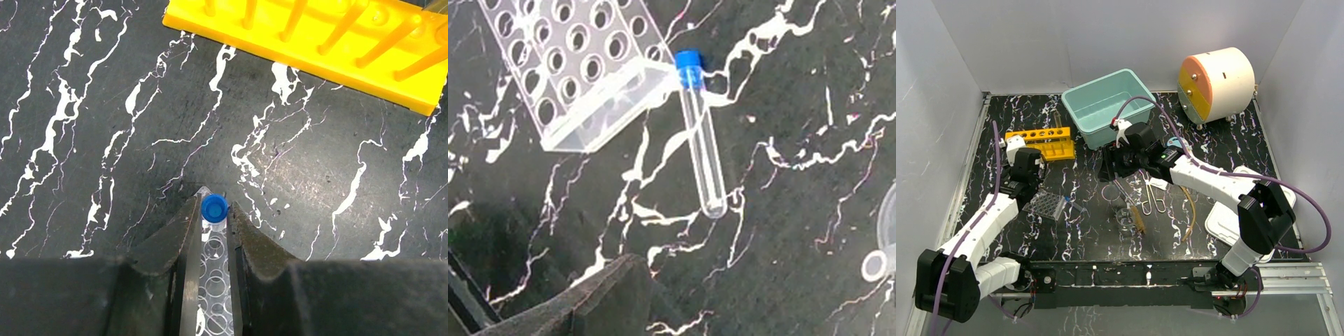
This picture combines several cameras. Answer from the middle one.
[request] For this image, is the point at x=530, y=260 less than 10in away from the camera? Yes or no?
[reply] no
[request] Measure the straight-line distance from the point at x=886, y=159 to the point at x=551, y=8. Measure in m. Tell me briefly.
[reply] Straight-line distance, the point at x=886, y=159 to the point at x=551, y=8: 0.218m.
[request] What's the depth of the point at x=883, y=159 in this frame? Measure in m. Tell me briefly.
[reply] Looking through the camera, the point at x=883, y=159 is about 0.270m away.
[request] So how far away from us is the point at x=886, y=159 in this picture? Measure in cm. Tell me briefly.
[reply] The point at x=886, y=159 sits 26.9cm from the camera.
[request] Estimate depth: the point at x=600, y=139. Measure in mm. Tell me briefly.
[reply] Seen from the camera, the point at x=600, y=139 lies at a depth of 361mm.
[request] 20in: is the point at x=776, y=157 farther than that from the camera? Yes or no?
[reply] no
